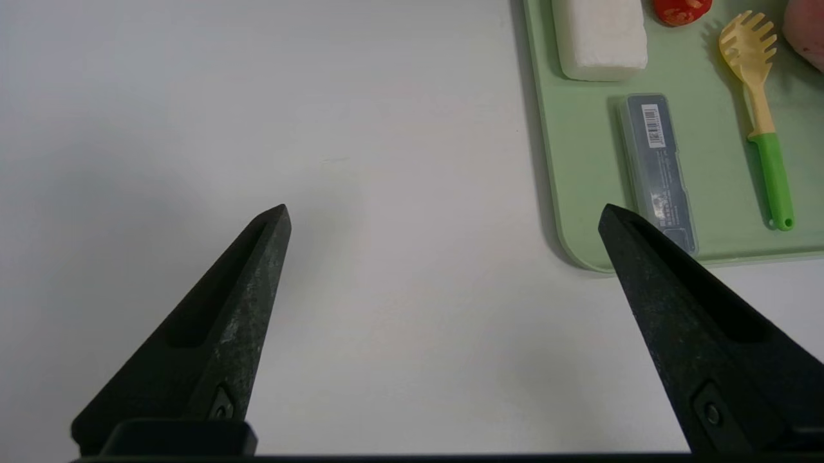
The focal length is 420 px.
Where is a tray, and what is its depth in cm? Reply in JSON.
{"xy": [687, 74], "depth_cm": 33.7}
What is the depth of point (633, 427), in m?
0.285
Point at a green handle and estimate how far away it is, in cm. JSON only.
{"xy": [776, 184], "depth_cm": 31.6}
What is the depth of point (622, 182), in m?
0.314
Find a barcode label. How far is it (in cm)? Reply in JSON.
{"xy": [647, 108], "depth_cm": 31.1}
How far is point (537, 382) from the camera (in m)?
0.283
